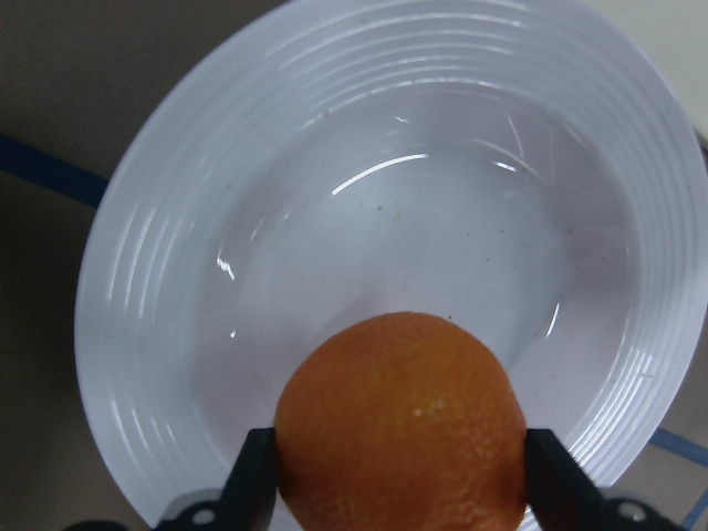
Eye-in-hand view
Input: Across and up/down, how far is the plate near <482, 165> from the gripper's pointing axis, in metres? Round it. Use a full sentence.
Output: The alignment correction needed for the plate near <482, 165> in the tool frame is 0.03 metres right and 0.09 metres up.
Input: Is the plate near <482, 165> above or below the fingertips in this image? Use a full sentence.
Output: The plate near <482, 165> appears above the fingertips in the image.
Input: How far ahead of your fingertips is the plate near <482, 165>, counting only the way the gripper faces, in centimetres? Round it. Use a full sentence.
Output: Ignoring sideways offset, the plate near <482, 165> is ahead of the fingertips along the tool axis by 3 centimetres.
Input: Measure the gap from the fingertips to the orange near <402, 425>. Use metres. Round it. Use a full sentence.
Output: The orange near <402, 425> is located 0.03 metres from the end effector's fingertips.
